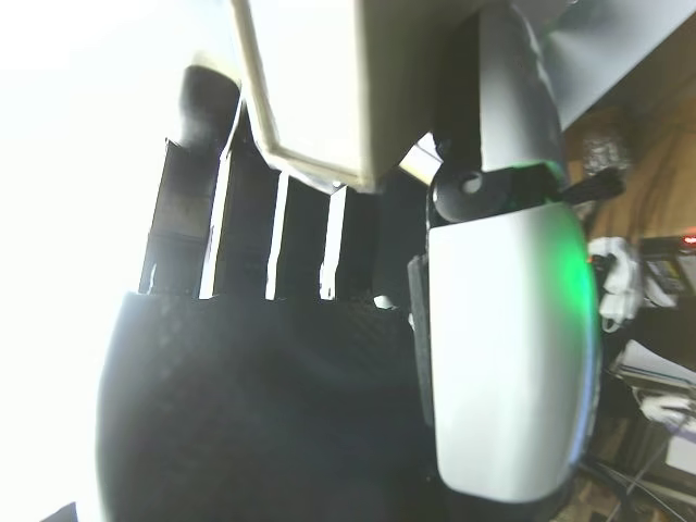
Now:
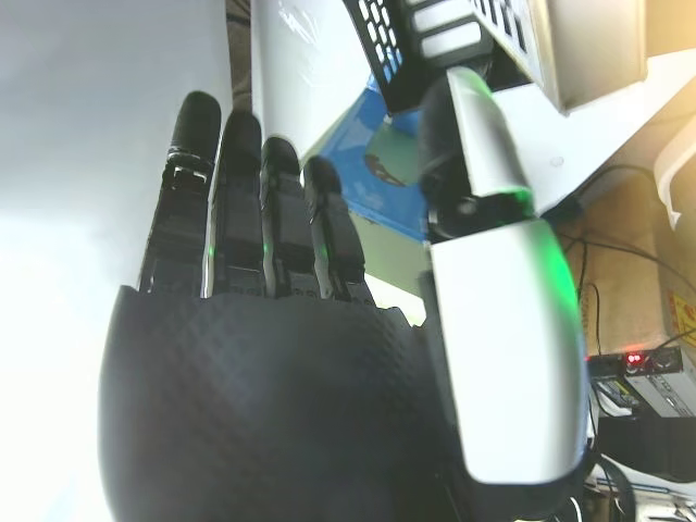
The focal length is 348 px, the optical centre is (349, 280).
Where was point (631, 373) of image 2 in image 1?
[684, 253]
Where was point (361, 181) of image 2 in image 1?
out of view
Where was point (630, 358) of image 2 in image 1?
[687, 240]
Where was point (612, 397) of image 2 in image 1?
[659, 281]
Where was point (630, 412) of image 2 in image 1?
[674, 302]
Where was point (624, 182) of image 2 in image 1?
out of view
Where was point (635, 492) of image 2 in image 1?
[655, 380]
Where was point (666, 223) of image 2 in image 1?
out of view
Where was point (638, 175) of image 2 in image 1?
out of view
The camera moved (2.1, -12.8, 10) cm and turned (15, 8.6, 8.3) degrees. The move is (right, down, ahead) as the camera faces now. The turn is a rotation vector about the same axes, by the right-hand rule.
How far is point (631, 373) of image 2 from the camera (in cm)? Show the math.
Match in image 1: (684, 253)
Lens distortion: too large to triangulate
Estimated depth ≈ 59.7 cm
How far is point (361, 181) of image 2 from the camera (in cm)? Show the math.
Match in image 1: out of view, so can't triangulate
Estimated depth ≈ 32.4 cm
